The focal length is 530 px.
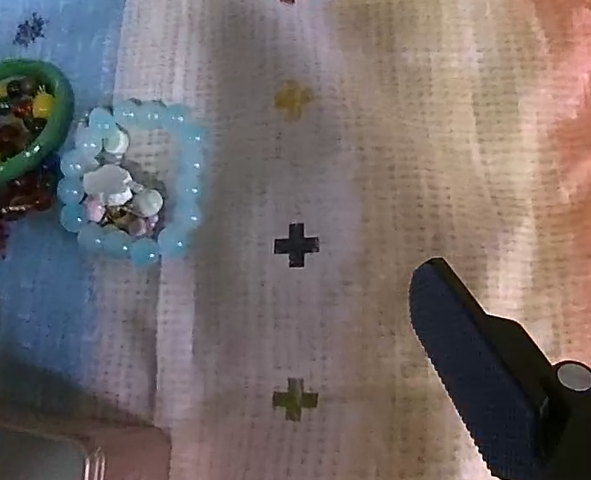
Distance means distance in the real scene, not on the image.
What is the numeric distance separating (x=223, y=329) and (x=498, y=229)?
0.11 metres

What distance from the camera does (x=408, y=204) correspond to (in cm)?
19.7

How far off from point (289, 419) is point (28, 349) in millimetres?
112

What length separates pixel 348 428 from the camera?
0.18 metres

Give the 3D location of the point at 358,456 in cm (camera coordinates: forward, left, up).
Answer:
(17.6, -2.4, -7.7)

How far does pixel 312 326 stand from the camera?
7.51 inches

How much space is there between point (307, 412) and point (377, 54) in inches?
5.72

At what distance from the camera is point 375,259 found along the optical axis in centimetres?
19.4

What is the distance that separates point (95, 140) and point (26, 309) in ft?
0.27

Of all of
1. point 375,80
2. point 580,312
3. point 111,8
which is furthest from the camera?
point 111,8

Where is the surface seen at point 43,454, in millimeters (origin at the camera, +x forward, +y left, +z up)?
(126, 65, -63)

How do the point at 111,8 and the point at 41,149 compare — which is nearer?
the point at 41,149

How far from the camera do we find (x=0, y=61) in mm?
236

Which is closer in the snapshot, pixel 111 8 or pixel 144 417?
pixel 144 417

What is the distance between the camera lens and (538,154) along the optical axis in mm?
201

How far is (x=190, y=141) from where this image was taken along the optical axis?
210 mm

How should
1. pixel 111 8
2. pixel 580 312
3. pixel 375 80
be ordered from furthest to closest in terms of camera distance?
pixel 111 8 → pixel 375 80 → pixel 580 312

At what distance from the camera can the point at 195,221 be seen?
8.02 inches

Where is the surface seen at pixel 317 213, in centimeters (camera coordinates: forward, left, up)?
(19.9, -0.8, 1.0)

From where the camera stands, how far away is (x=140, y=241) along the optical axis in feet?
0.66

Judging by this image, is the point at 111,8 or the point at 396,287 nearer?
the point at 396,287

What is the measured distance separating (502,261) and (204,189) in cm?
12.0

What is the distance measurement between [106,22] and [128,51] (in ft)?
0.08
